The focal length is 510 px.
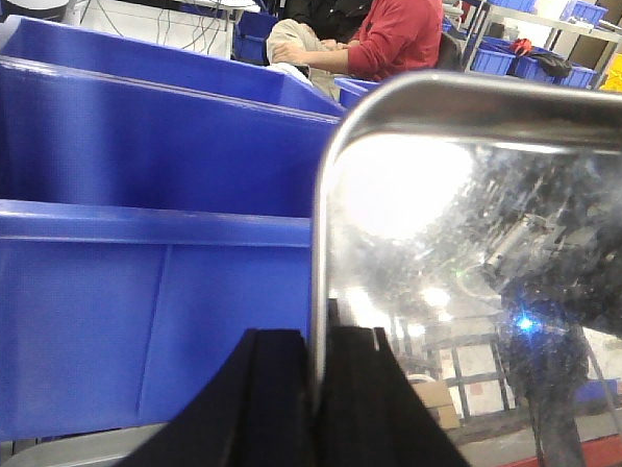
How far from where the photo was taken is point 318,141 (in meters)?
0.648

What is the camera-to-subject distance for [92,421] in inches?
14.08

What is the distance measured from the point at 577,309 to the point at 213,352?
0.824 feet

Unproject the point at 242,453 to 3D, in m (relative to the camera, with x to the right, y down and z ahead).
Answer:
(-0.011, 0.034, 0.082)

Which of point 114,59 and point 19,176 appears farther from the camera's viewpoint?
point 114,59

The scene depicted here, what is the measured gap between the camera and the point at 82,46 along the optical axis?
77.5 cm

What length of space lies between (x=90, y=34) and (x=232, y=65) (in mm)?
226

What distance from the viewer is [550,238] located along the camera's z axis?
0.190 meters

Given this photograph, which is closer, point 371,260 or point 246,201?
point 371,260

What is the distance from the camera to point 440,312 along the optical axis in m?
0.178

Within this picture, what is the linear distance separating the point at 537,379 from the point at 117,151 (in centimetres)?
49.5

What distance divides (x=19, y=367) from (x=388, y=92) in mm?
291

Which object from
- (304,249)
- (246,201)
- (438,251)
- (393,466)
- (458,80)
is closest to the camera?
(393,466)

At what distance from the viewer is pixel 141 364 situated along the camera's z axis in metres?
0.351

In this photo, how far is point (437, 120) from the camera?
6.33 inches

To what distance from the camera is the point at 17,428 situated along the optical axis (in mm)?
335

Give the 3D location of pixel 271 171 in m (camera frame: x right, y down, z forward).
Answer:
(-0.050, -0.079, 0.646)

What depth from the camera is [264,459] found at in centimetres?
8.2

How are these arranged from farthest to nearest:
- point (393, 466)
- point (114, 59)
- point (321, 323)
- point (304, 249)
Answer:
point (114, 59)
point (304, 249)
point (321, 323)
point (393, 466)

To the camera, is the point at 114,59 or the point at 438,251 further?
the point at 114,59

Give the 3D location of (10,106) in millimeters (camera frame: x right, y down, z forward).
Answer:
(-292, -124, 498)

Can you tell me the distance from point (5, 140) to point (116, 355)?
0.296m

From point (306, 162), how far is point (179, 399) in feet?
1.185
